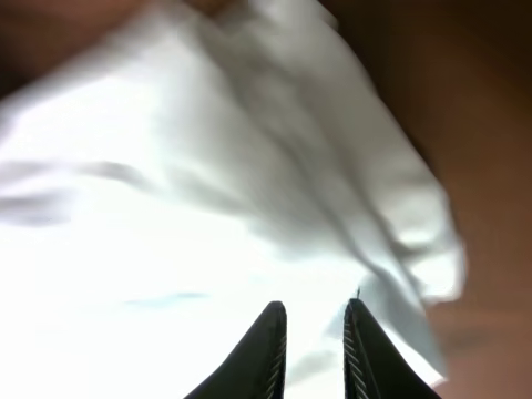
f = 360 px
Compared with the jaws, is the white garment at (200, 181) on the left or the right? left
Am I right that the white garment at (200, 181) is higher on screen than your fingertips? yes
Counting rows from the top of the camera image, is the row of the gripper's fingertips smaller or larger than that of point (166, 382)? smaller
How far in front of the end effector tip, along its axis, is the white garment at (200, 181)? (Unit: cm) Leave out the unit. 9.8
